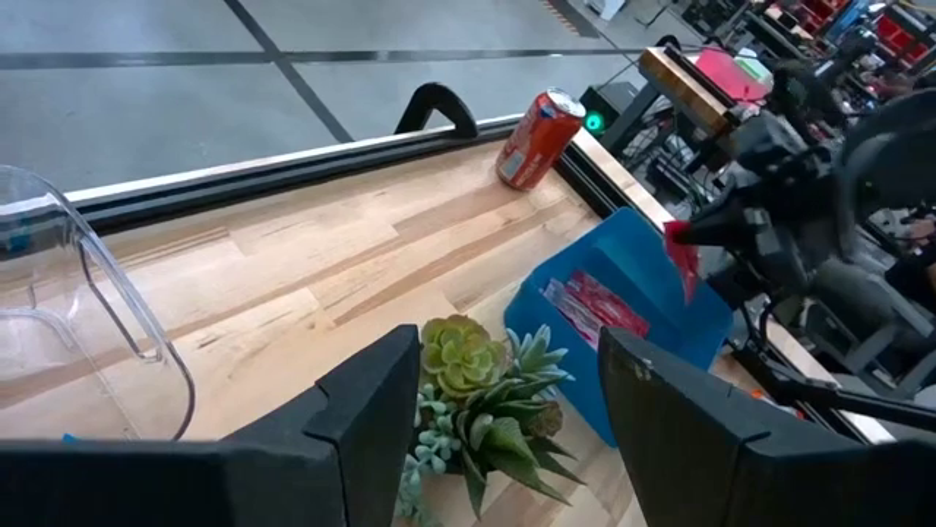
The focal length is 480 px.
In reality, the succulent at pixel (462,357) is 6.1 cm wide.
